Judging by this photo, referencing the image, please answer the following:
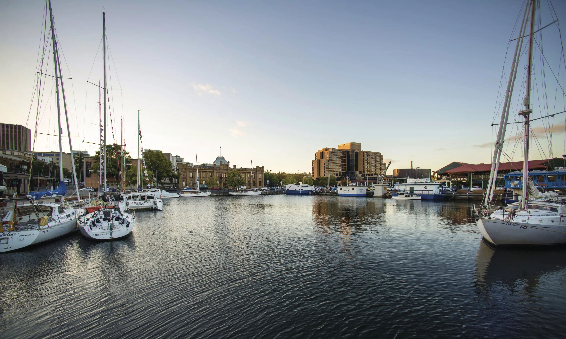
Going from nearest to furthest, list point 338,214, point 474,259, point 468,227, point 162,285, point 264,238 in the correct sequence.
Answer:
1. point 162,285
2. point 474,259
3. point 264,238
4. point 468,227
5. point 338,214

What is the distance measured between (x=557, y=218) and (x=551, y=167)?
60012mm

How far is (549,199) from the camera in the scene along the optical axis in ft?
68.5

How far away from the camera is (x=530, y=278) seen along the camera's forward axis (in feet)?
43.9

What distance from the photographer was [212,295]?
11617 mm

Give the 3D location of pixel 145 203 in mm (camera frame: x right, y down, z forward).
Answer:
(-26154, 6481, 45875)

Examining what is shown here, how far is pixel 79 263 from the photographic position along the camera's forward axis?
1582 cm

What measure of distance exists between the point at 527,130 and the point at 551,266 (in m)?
9.62

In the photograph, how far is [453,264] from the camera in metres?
15.8

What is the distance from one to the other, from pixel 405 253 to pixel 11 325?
70.8 feet

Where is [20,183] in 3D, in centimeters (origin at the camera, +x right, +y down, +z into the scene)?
(-5749, 308, 5275)

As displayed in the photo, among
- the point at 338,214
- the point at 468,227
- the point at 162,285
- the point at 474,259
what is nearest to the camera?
the point at 162,285

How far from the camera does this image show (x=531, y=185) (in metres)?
21.2

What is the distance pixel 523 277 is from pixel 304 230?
58.1ft

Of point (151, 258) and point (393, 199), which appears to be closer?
point (151, 258)

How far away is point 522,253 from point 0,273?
3377cm

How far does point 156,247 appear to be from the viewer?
1998 centimetres

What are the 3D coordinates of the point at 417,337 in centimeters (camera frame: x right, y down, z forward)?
(475, 593, 849)

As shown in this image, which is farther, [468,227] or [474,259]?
[468,227]

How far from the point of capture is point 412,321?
9477 millimetres

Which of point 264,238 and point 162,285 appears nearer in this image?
point 162,285

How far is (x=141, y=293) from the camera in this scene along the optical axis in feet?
38.4

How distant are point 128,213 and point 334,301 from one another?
24.2 metres
